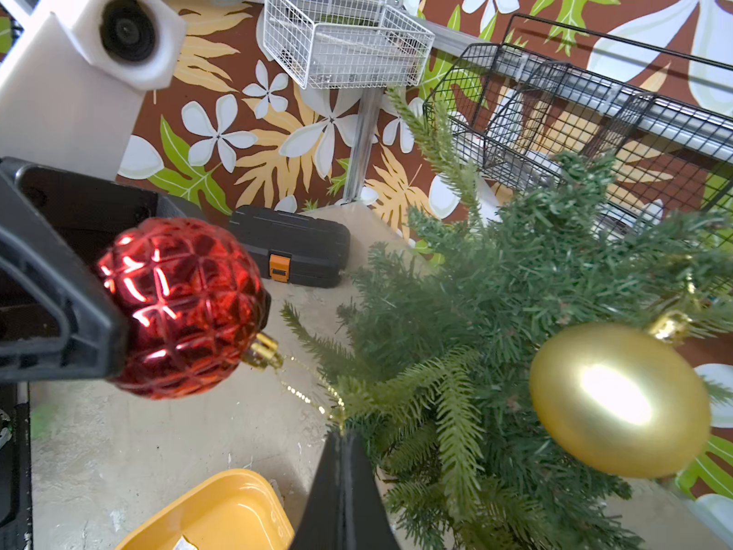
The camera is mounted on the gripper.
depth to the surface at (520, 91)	20.4 inches.
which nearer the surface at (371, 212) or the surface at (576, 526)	The surface at (576, 526).
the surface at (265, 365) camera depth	4.2 inches.
